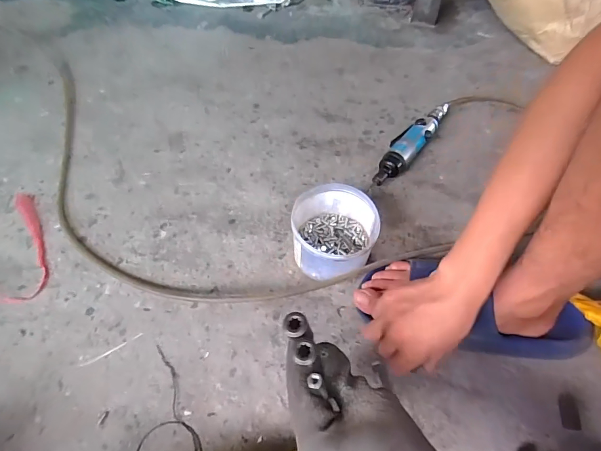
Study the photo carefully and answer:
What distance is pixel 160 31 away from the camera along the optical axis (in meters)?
0.916

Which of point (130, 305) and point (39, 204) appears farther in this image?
point (39, 204)

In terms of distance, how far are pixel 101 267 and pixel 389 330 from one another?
41.9cm

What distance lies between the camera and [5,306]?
1.697 feet

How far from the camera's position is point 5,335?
497mm

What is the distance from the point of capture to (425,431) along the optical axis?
1.429 ft

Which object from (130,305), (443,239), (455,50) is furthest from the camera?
(455,50)

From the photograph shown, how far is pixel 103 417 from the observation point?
1.448ft

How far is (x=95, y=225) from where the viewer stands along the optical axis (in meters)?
0.597

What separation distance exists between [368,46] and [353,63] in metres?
0.076

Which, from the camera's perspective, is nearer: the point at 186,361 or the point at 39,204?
the point at 186,361

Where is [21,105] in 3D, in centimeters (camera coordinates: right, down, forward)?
(-56.2, -24.2, 75.5)

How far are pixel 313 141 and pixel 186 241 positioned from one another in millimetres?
291

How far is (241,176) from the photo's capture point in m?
0.646

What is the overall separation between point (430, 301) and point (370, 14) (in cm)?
83.8

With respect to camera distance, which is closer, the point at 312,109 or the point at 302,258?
the point at 302,258

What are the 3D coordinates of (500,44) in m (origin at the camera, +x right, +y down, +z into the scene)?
(0.474, -0.428, 0.885)

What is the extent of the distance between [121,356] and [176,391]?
88 millimetres

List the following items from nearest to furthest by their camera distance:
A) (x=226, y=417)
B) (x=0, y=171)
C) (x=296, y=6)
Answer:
(x=226, y=417) < (x=0, y=171) < (x=296, y=6)

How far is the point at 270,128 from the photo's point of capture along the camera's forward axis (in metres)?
0.712

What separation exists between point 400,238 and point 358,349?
0.614 feet

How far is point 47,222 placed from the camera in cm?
60.0

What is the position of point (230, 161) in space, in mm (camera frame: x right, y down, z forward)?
(-124, -113, 662)
